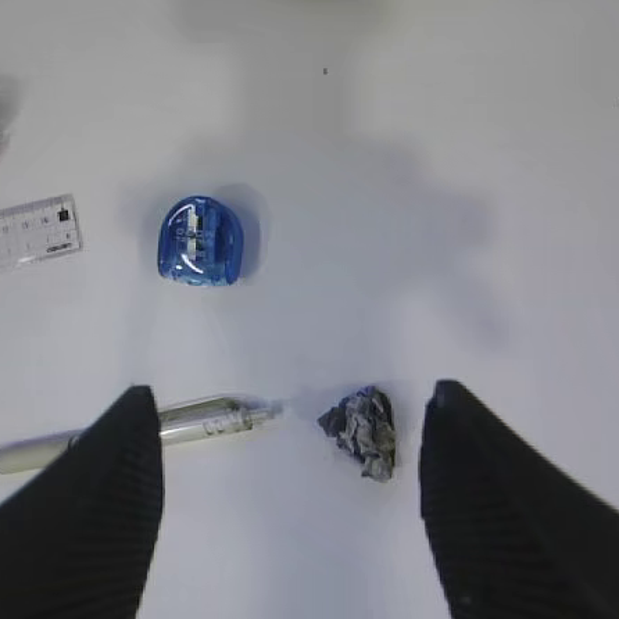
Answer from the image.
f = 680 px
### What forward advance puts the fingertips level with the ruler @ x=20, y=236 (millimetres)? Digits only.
217

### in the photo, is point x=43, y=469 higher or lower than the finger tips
lower

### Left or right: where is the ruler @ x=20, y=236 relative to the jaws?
left

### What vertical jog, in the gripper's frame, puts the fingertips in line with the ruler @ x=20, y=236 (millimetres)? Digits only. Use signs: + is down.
57

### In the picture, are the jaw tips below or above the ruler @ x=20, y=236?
below

